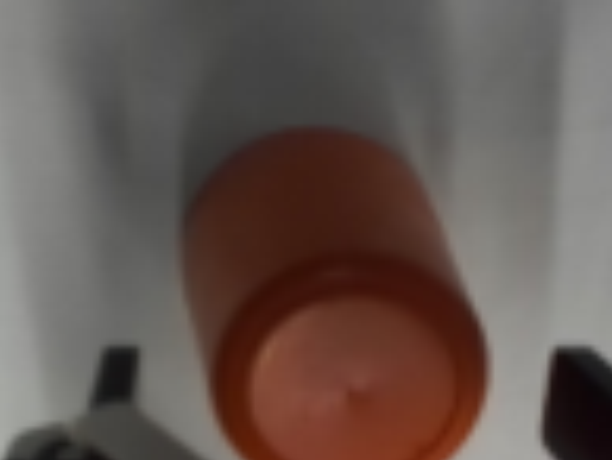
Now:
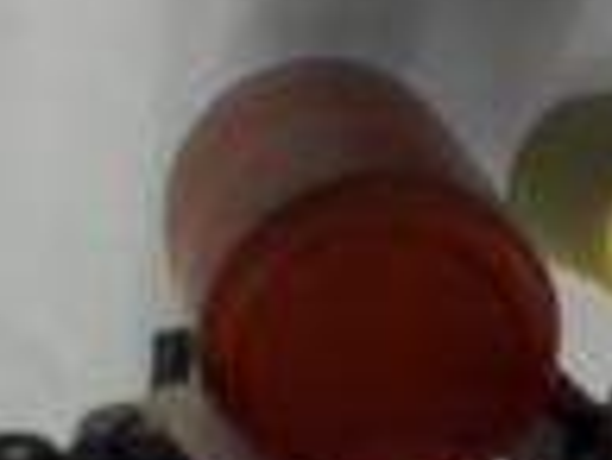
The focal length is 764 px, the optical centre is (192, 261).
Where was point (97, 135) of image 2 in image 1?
hidden
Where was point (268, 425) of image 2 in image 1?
moved
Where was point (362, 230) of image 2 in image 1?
moved
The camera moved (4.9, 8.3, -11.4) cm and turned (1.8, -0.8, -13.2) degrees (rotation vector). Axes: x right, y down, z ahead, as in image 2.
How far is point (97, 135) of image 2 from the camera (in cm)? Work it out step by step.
Match in image 1: hidden, so can't triangulate
Estimated depth ≈ 35.0 cm
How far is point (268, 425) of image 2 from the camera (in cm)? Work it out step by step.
Match in image 1: it moved, so can't triangulate
Estimated depth ≈ 12.5 cm
